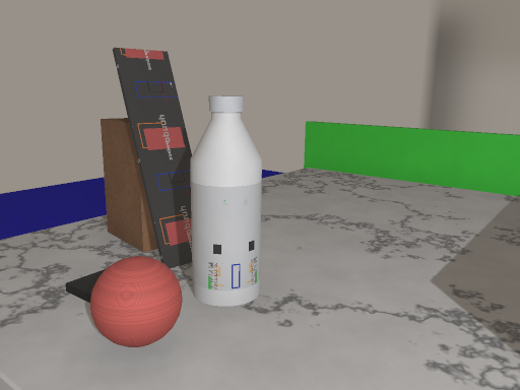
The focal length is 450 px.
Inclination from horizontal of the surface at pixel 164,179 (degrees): 68 deg
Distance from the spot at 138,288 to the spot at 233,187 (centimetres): 11.6 cm
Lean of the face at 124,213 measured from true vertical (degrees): 0 deg
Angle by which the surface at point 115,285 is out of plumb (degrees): 42 deg
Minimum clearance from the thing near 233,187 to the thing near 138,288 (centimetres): 4.3 cm
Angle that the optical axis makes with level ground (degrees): 13 deg
